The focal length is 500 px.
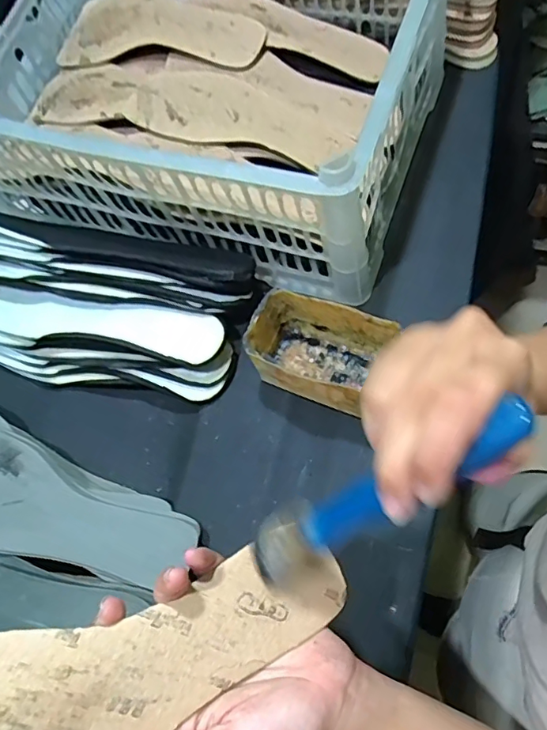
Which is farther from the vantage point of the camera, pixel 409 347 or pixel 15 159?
pixel 15 159

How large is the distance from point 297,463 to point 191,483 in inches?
3.79

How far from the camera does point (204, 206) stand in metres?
0.479

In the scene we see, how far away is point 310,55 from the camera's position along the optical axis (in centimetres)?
58.3

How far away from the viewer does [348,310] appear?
42.8cm

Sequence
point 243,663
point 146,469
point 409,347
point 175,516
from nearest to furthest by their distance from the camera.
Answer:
point 409,347 → point 243,663 → point 175,516 → point 146,469

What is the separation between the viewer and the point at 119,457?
50.5 cm

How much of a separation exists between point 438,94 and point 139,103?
309mm

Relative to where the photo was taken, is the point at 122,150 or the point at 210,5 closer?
the point at 122,150

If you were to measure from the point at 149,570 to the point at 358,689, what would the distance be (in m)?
0.222

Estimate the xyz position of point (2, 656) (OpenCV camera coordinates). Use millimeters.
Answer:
(-114, 126, 213)

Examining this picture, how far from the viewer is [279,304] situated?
464 millimetres

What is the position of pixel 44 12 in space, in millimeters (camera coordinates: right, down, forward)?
(-231, -356, 669)

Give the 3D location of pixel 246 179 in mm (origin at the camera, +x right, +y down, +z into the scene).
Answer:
(-14, -129, 416)

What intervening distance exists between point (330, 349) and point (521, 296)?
1.228m

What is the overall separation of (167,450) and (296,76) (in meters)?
0.395

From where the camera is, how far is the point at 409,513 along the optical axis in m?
0.177

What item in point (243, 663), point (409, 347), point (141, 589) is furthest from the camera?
point (141, 589)

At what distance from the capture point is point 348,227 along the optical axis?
1.387 ft

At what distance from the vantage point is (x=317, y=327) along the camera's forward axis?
479 millimetres

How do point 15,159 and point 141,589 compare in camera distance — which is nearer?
point 141,589

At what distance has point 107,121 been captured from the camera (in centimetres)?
57.2

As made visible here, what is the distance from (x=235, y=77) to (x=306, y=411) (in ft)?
1.094
